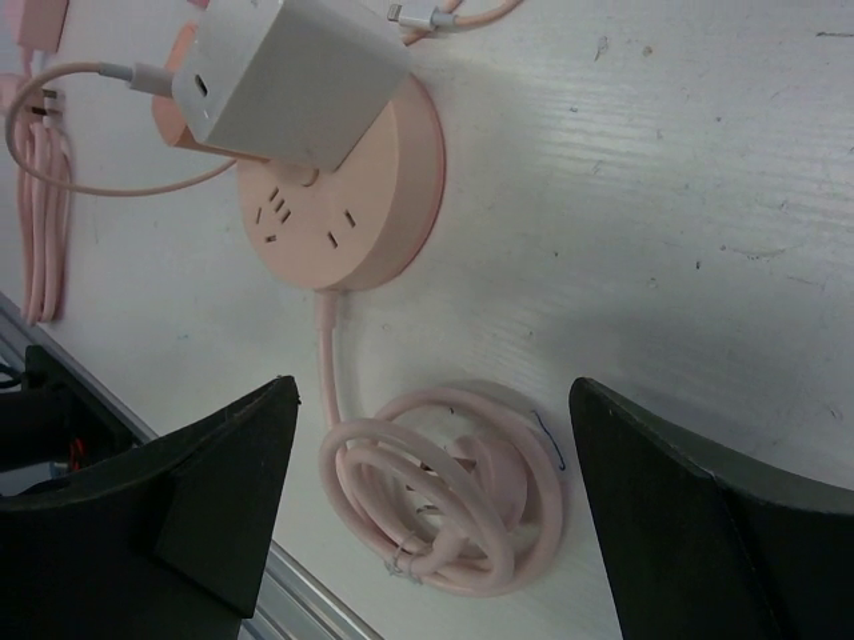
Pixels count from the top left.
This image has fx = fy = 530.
If a pan meant to centre the white adapter went the right way but far too far, which edge of the view would the white adapter drift toward, left or right?
Answer: Right
If the image were rotated by four quarter turns, would the white adapter sit on the left or right?
Answer: Left
If the picture were flipped upside down, would the white adapter be below the socket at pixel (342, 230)?
Answer: Yes
Trimming the image upward from its lower edge, which of the socket or the white adapter is the last to be trimmed off?
Answer: The white adapter
